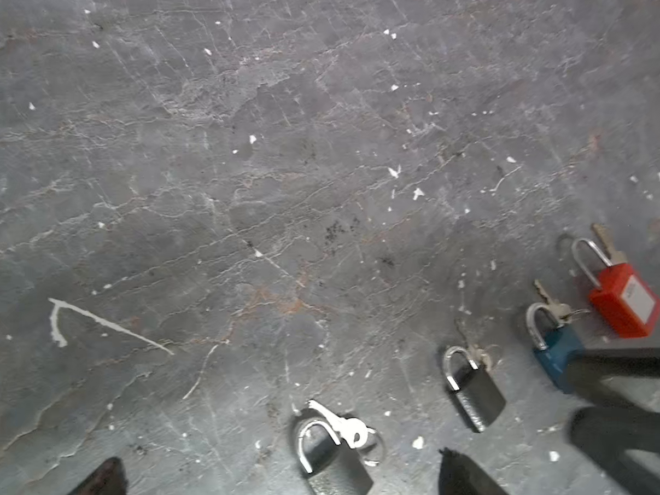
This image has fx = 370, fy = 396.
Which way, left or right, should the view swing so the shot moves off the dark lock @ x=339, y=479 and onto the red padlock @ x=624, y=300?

Right

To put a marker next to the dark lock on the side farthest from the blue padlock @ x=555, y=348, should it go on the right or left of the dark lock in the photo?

Left

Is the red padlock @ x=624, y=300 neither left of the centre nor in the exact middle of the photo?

Yes

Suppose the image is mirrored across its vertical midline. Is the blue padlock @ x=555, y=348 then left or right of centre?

Left

